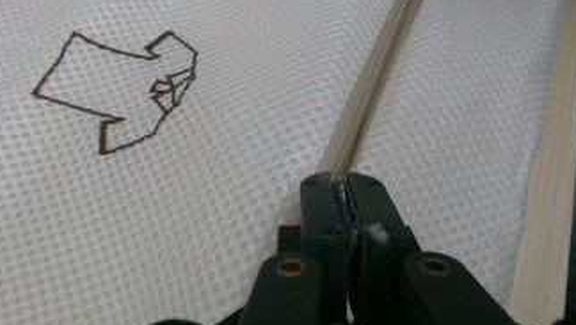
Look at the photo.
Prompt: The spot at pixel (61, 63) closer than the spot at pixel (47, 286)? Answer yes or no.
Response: no

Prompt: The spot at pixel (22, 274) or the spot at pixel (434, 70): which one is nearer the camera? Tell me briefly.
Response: That would be the spot at pixel (22, 274).

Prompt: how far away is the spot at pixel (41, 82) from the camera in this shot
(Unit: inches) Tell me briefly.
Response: 6.9 inches.

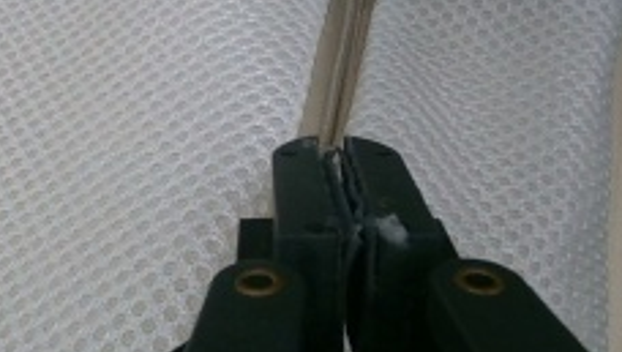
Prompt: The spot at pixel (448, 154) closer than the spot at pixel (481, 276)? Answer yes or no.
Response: no

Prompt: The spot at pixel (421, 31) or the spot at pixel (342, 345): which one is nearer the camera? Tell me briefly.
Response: That would be the spot at pixel (342, 345).

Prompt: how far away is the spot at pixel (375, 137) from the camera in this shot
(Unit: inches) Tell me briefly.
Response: 5.6 inches.

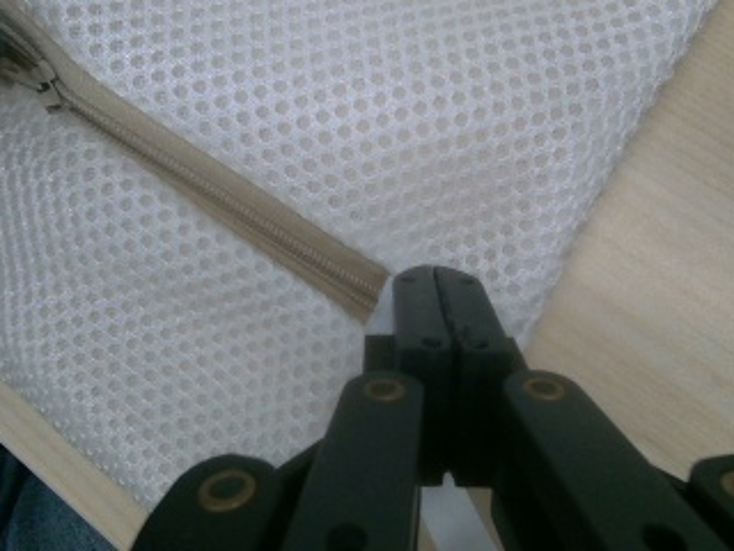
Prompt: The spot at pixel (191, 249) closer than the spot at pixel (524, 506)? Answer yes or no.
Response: no

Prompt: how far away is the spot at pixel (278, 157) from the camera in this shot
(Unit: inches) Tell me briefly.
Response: 4.6 inches.

